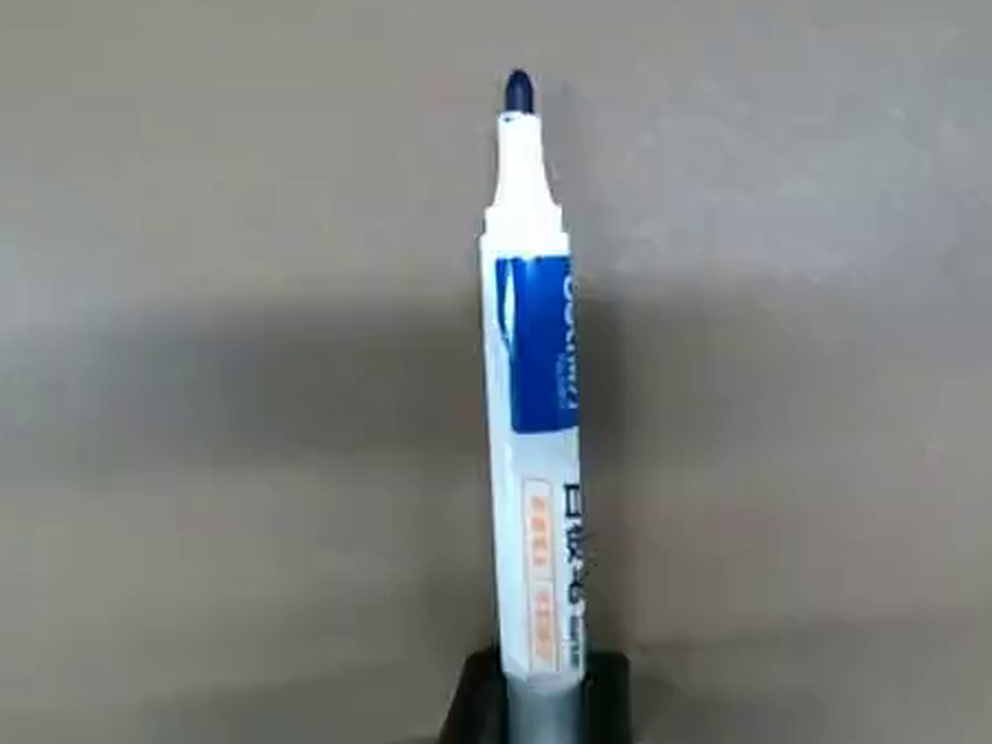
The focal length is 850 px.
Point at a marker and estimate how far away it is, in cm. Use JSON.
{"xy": [525, 257], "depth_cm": 13.1}
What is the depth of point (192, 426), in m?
0.153
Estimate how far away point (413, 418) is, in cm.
15.1
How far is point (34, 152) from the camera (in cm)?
14.8
